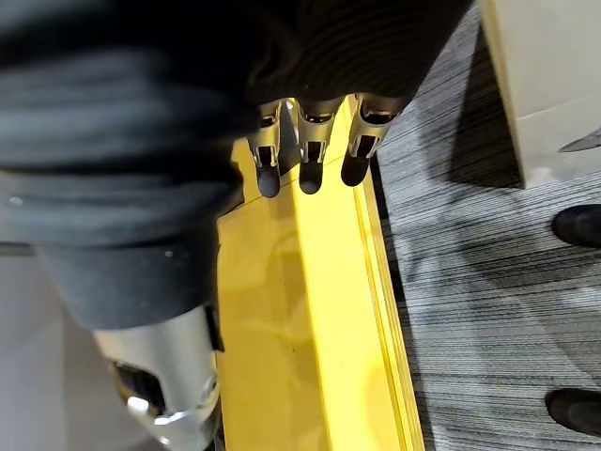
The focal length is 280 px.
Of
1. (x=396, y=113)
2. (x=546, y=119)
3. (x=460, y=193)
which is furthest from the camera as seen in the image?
(x=460, y=193)

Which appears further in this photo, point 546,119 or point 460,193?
point 460,193

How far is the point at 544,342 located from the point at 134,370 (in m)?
0.61

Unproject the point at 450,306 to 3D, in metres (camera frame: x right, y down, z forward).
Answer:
(0.311, 0.138, 0.547)

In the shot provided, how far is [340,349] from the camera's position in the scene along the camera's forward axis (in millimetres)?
460

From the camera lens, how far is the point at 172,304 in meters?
0.06

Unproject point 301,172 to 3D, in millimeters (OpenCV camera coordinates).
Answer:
(7, -37, 167)

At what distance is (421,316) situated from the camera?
58.2 centimetres

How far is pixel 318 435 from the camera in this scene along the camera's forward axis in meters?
0.48

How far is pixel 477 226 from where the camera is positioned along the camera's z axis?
0.52m

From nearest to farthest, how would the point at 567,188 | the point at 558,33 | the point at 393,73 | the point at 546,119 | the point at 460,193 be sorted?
the point at 393,73 < the point at 558,33 < the point at 546,119 < the point at 567,188 < the point at 460,193

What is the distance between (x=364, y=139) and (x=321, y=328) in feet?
1.33

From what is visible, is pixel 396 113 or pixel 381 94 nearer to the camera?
pixel 381 94

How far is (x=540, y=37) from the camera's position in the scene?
0.13 metres

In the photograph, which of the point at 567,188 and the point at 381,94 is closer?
the point at 381,94

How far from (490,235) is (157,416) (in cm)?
58.5

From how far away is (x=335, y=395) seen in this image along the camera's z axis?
0.47 m

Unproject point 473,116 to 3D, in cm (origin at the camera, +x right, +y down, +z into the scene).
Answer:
(34.1, -22.1, 52.3)

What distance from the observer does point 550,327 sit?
44.8 centimetres

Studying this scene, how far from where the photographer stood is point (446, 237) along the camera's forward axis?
55.0 centimetres

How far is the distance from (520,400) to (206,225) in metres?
0.65

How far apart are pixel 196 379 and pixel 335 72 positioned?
82mm

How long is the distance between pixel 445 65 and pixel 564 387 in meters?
0.60
